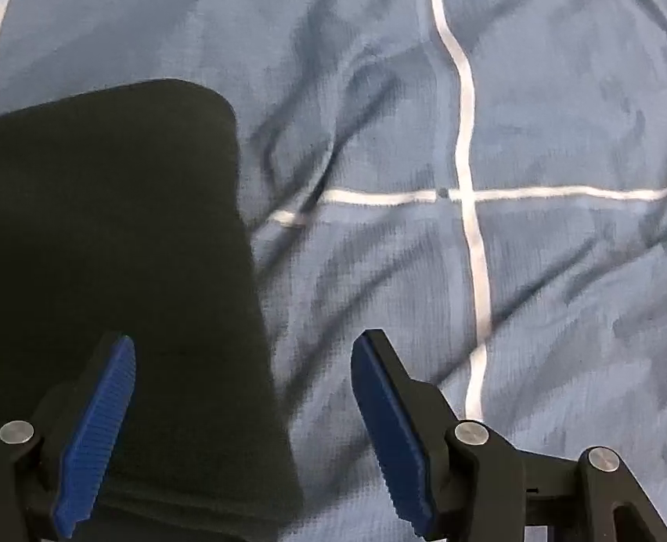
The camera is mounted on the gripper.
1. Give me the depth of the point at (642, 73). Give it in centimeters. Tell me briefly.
Maybe 30.1 cm.
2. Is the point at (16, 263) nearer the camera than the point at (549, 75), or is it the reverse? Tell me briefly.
Going with the point at (16, 263).
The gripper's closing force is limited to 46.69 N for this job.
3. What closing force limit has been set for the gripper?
The gripper's closing force is limited to 46.69 N.
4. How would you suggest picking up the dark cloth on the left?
Pinch it gently near an edge and lift slowly so it doesn't drag the fabric underneath.
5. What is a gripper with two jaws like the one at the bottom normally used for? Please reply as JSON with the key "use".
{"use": "grasping and holding objects"}
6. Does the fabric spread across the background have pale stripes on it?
Yes, it does.
